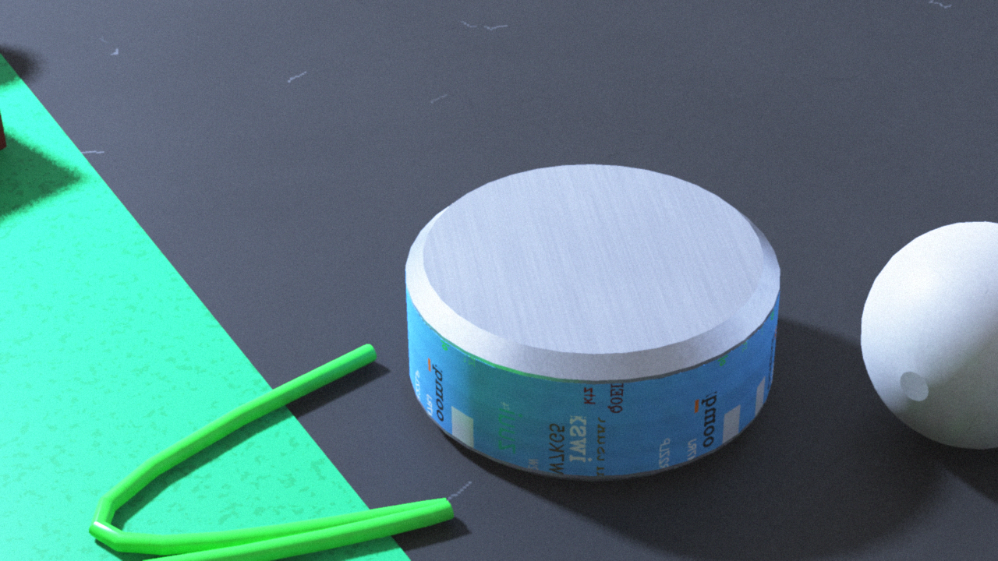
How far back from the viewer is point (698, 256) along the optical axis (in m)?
0.46

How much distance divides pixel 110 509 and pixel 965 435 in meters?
0.18

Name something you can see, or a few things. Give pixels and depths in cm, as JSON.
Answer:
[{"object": "can", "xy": [592, 322], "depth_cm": 43.6}]

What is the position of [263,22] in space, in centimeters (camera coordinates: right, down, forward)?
(-7.3, -8.0, 62.9)

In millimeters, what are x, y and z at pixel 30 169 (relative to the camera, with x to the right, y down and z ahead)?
(-129, -31, 556)

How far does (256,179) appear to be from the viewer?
1.811ft

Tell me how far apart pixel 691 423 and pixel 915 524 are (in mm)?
52

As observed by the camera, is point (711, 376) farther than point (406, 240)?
No

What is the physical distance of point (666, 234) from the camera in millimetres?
464

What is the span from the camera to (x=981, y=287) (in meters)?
0.42

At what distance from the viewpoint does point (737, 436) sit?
458 mm

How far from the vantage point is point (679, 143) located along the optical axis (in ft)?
1.86

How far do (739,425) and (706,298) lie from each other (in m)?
0.03

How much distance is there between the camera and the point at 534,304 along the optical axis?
17.37 inches

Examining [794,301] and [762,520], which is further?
[794,301]

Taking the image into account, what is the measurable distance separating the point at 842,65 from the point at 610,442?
0.21 metres

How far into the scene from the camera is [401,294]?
1.661 ft
